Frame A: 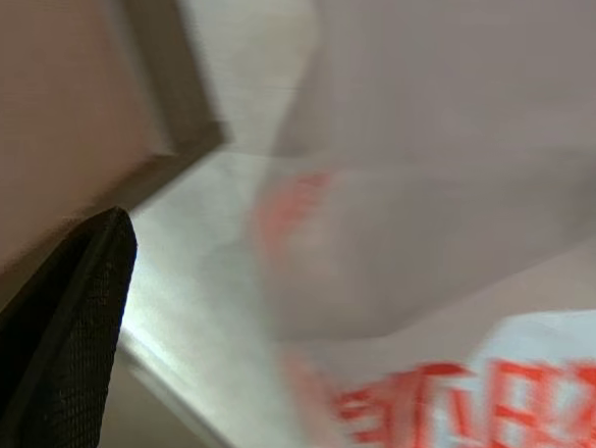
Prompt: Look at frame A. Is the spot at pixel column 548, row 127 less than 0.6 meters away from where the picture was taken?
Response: Yes

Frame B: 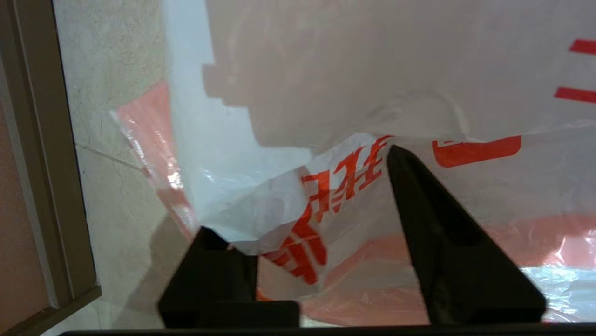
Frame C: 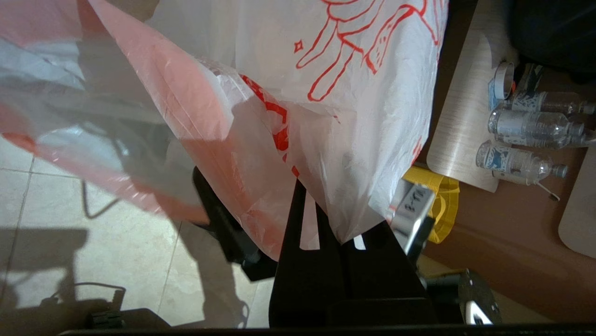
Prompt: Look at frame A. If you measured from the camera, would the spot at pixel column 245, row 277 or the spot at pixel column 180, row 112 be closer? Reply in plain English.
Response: The spot at pixel column 180, row 112 is closest.

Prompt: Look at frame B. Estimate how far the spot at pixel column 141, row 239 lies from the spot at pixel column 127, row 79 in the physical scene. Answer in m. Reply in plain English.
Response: The distance is about 0.153 meters.

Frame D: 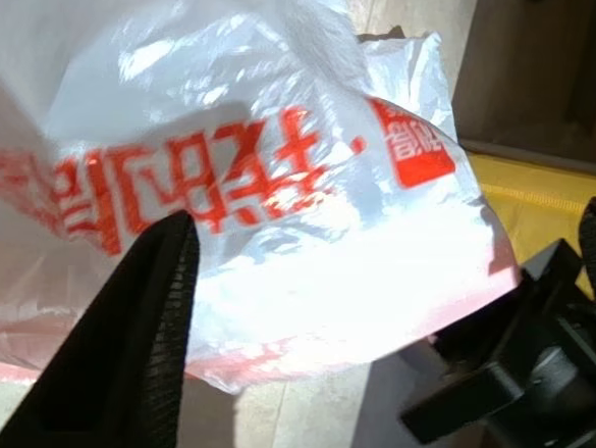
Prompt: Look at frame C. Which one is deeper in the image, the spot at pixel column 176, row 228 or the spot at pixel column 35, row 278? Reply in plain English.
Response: The spot at pixel column 176, row 228, it's more distant.

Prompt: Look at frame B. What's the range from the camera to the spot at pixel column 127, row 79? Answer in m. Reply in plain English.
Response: 0.235 meters from the camera.

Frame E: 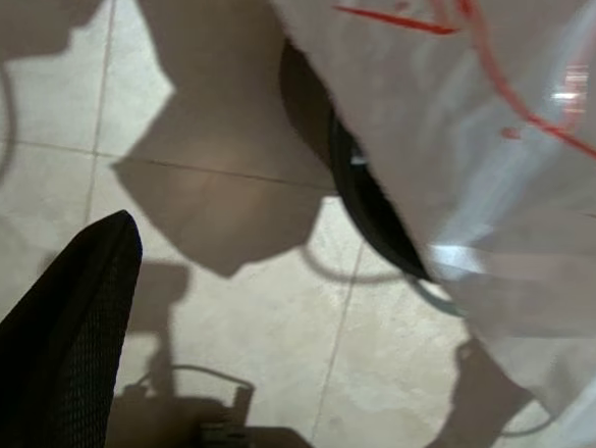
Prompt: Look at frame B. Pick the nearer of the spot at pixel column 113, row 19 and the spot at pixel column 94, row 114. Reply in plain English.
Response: The nearer one is the spot at pixel column 113, row 19.

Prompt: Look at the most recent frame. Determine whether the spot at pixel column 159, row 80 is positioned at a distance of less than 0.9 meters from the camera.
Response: Yes

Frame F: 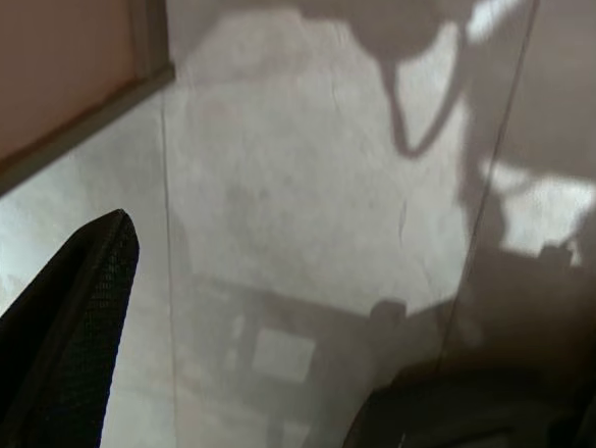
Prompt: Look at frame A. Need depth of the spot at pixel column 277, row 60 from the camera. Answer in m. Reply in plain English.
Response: Looks like 0.354 meters.

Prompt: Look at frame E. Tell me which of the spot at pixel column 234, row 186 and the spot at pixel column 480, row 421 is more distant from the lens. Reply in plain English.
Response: The spot at pixel column 480, row 421 is farther.

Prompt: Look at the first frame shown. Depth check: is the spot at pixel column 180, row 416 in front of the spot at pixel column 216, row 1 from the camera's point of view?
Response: No

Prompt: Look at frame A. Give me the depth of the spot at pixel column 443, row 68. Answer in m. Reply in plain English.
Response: Its depth is about 0.281 meters.

